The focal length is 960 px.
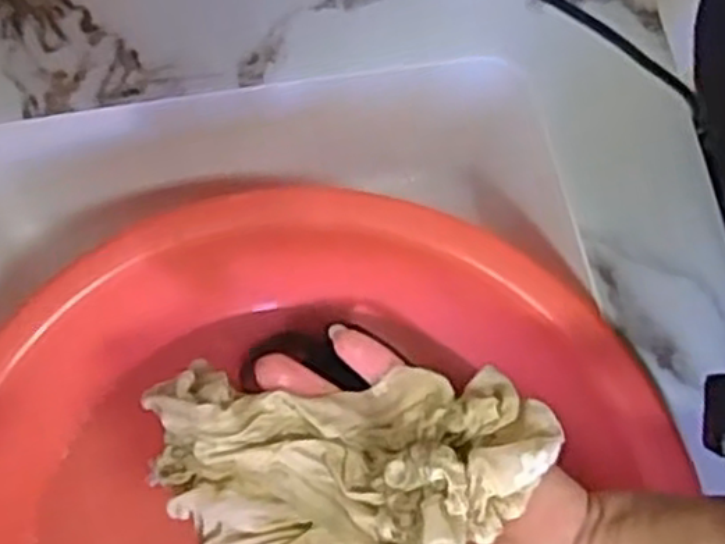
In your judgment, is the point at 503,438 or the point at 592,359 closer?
the point at 503,438

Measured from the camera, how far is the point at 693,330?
47.9 centimetres

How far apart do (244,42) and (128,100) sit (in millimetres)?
71

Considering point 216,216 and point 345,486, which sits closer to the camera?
point 345,486

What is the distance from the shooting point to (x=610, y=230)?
0.49 metres

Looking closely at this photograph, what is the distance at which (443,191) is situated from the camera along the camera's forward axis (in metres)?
0.58

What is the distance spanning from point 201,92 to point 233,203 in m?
0.07

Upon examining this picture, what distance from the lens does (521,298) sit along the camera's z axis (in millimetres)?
469

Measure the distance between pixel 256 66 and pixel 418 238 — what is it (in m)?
0.13

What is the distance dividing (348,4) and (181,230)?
161 mm

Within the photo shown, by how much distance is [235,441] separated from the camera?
0.37 m

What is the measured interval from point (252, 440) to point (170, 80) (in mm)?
225

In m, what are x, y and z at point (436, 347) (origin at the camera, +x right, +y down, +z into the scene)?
(0.039, 0.041, 0.524)

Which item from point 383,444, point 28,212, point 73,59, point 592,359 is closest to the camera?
point 383,444

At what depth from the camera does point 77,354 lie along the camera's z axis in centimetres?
47.1

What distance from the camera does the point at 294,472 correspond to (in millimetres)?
373

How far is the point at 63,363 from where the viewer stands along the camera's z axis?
0.47 meters

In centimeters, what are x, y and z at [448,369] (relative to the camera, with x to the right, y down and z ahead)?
(4.6, 5.2, 51.8)

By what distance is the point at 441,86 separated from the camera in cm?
52.4

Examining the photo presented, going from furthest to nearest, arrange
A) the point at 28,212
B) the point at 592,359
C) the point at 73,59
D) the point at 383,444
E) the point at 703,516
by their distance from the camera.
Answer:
the point at 28,212, the point at 73,59, the point at 592,359, the point at 383,444, the point at 703,516

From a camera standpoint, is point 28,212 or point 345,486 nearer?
point 345,486

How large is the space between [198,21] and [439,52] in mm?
133

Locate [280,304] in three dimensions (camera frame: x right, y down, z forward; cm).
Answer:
(-4.6, 1.8, 53.3)
